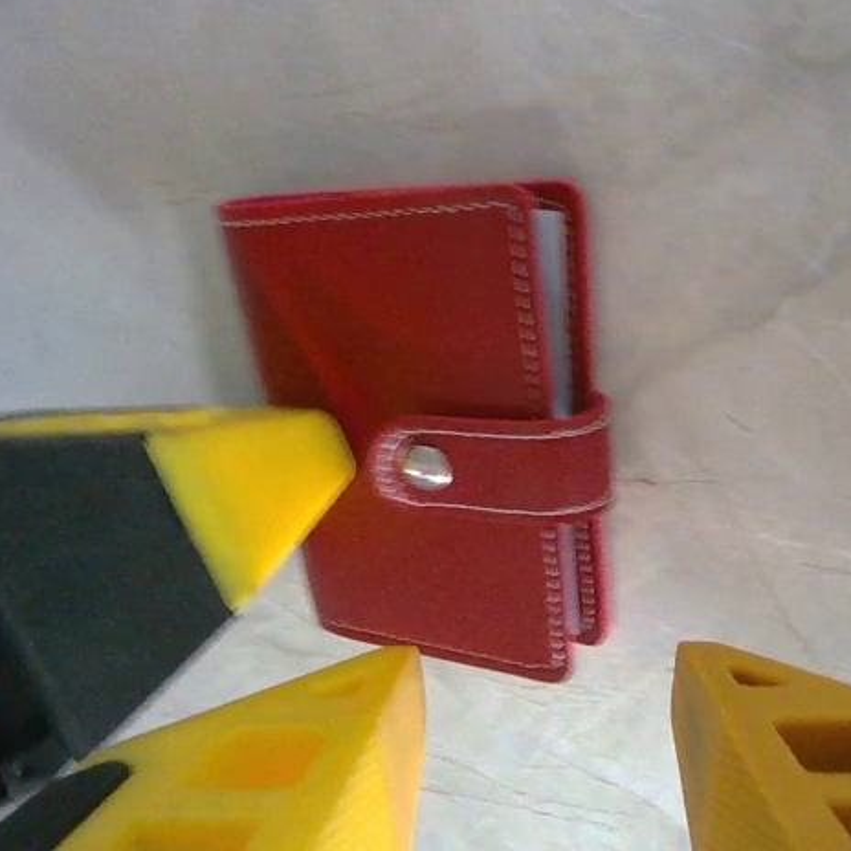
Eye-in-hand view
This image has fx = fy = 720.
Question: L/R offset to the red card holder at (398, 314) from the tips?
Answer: Just about 2.7 cm to the left.

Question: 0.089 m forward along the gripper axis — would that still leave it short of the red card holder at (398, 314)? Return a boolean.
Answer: false

